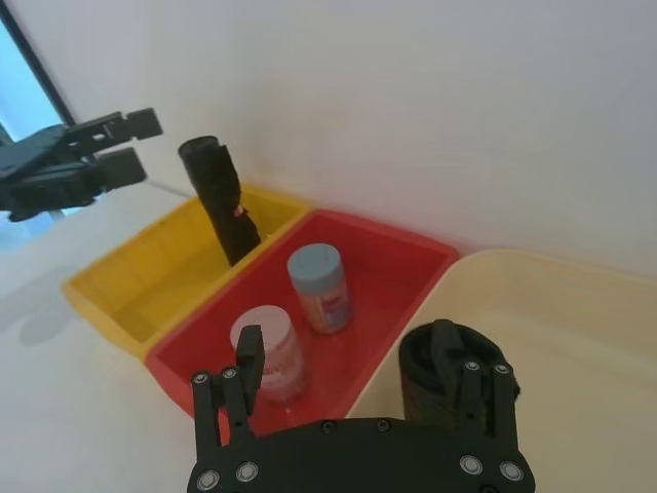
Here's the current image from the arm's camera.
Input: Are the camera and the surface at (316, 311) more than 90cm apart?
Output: no
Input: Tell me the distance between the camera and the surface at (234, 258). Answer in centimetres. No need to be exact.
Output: Approximately 50cm.
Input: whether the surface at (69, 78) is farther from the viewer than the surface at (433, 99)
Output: yes
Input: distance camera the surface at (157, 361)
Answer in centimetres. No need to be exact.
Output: 33cm, roughly.
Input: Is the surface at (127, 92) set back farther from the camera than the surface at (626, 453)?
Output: yes
